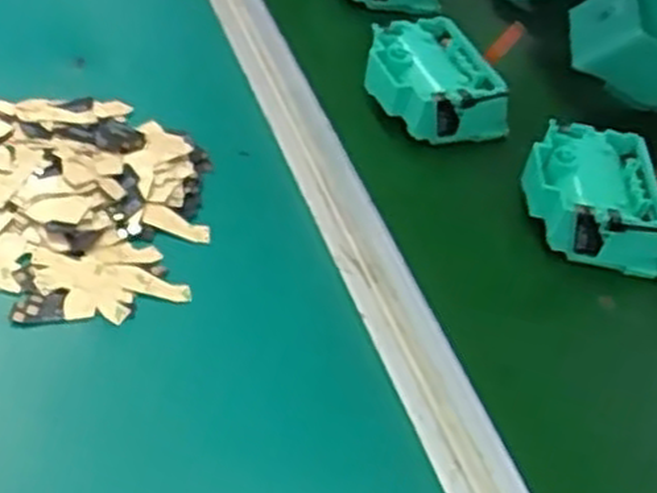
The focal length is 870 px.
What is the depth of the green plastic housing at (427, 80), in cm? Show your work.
Edge pixels: (363, 84), (506, 85)
Real span ≈ 8.5 cm
Span in the image = √((506 - 363)² + (85 - 84)²) = 143 px
Distance = focal length × real span / span in the image = 870 × 8.5 / 143 = 51.7 cm
